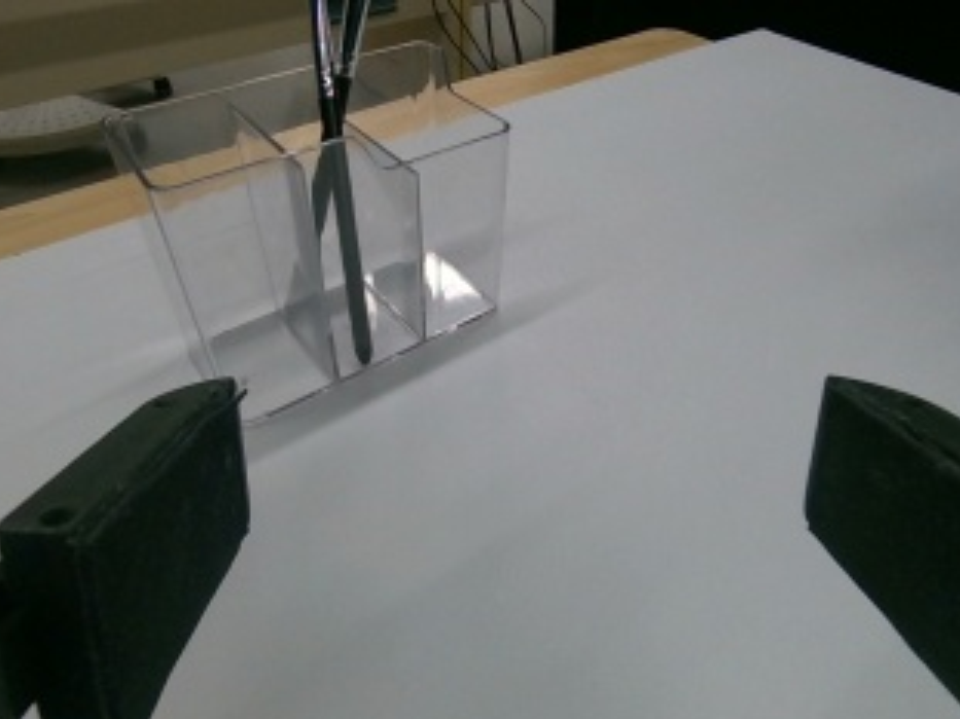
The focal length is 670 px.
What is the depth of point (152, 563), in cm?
7.1
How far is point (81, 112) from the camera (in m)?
1.637
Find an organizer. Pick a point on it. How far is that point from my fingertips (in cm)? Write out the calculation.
Where the fingertips would meet: at (515, 415), depth ~ 11.4 cm
Organizer: at (223, 149), depth ~ 23.9 cm
Ahead = object depth - fingertip depth = 23.9 - 11.4 = 12.5 cm
Right of the fingertips ~ -9.3 cm
Down from the fingertips ~ -8.7 cm
Distance = sqrt(ahead**2 + right**2 + down**2) = sqrt(12.5**2 + (-9.3)**2 + (-8.7)**2) = 17.8 cm
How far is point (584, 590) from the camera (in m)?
0.207
